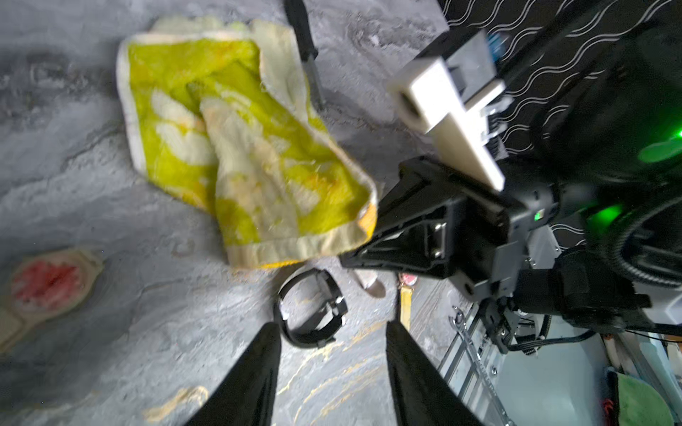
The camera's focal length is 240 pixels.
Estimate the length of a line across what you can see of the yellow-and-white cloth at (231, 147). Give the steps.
Real size ≈ 15.3 cm
Endpoints: (159, 186), (311, 105)
Size in pixels = √((311 - 159)² + (186 - 105)²) = 172 px
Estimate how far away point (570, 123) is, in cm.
15.3
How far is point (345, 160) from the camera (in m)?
0.16
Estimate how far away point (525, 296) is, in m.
0.36
